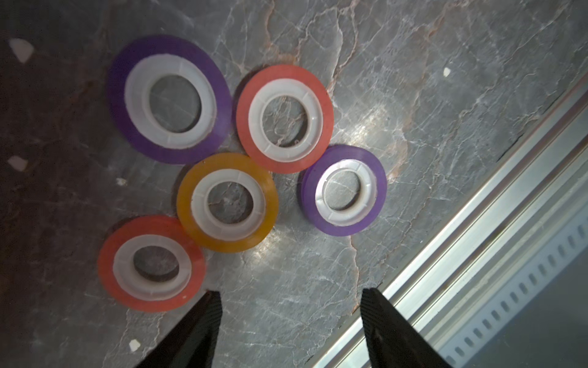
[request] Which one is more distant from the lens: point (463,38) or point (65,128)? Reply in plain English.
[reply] Out of point (463,38) and point (65,128), the one further from the camera is point (463,38).
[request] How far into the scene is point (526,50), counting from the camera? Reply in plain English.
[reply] The camera sees point (526,50) at a depth of 133 mm.
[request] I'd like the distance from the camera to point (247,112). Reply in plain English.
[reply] The distance between the lens and point (247,112) is 105 mm.
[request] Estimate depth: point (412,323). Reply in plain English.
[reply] The depth of point (412,323) is 174 mm.
